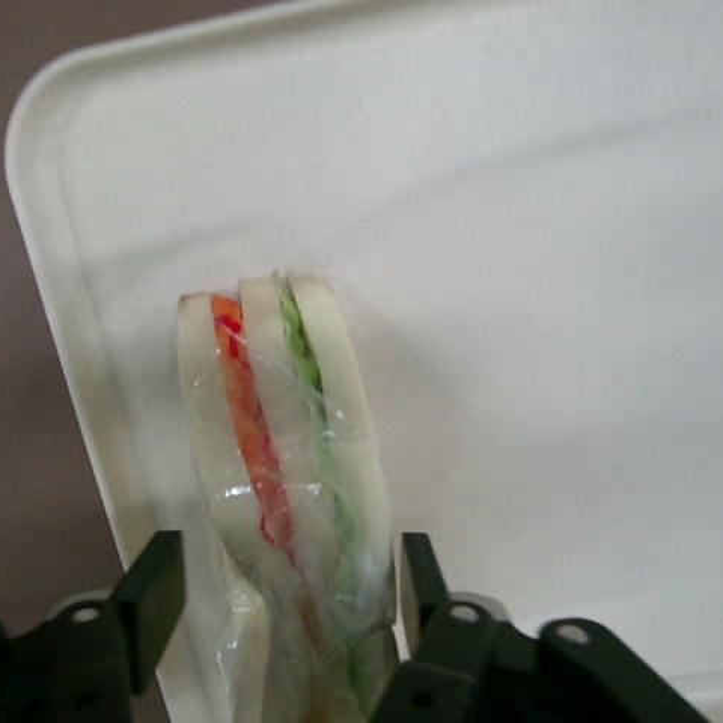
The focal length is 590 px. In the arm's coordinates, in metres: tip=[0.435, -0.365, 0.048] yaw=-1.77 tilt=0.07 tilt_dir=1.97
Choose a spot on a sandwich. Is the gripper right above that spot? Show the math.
Sandwich: at (286, 497)
Going straight down, the gripper lands at: (295, 556)
Gap right in the picture ≈ 0.000 m
Gap up in the picture ≈ 0.022 m
Picture right, in the arm's axes = (cos(yaw), sin(yaw)) = (cos(-1.77), sin(-1.77)) = (-0.198, -0.980)
Picture up, in the arm's axes = (-sin(yaw), cos(yaw)) = (0.980, -0.198)
Move = gap right * picture right + gap up * picture up = 0.000 * (-0.198, -0.980) + 0.022 * (0.980, -0.198) = (0.022, -0.004) m
New position = tip + move = (0.435, -0.365) + (0.022, -0.004) = (0.457, -0.369) m
Distance to move = sqrt(0.022^2 + (-0.004)^2) = 0.022 m
Lined up (within 0.02 m)? 0.022 >= 0.02, so no
